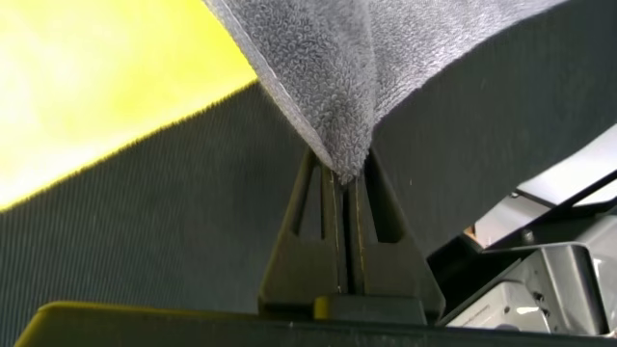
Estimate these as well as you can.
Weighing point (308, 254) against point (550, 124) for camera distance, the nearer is point (308, 254).
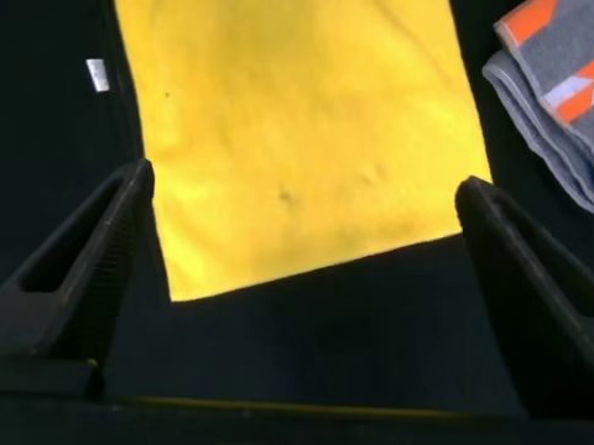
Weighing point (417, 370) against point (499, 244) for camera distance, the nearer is point (499, 244).
